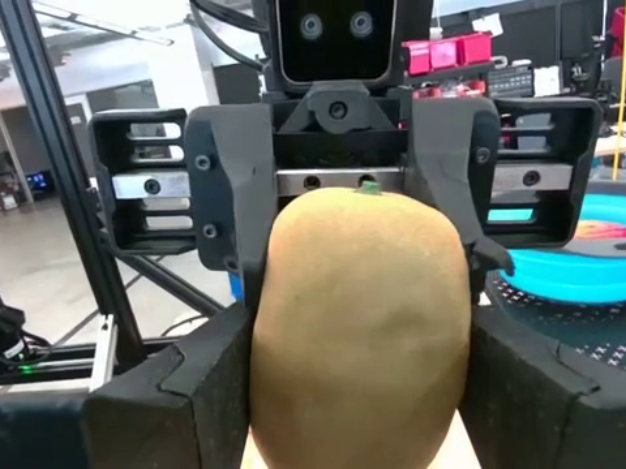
Q1. What depth does the camera see point [201, 237] at?
A1. About 6.1 in from the camera.

Q2. At what distance from the camera does point [441, 236] appear?
A2. 3.4 in, roughly.

Q3. Tell me how far into the scene point [153, 408] sits, measured from the camera.
A3. Point [153, 408] sits about 1.9 in away.

